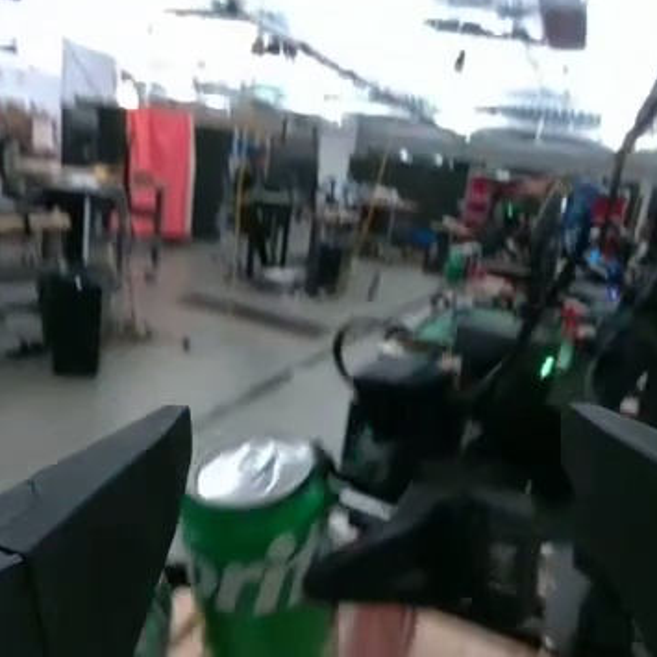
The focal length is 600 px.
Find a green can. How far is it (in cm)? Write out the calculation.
Position in the image: (260, 498)
Opposite edges: (187, 547), (321, 547)
Apparent span = 321 − 187 = 134 px
Physical span ≈ 5.5 cm
Depth = focal length × physical span ÷ apparent span = 600 × 5.5 ÷ 134 = 24.6 cm
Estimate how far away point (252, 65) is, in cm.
541.3
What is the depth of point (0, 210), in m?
3.261
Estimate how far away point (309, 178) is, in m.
5.666
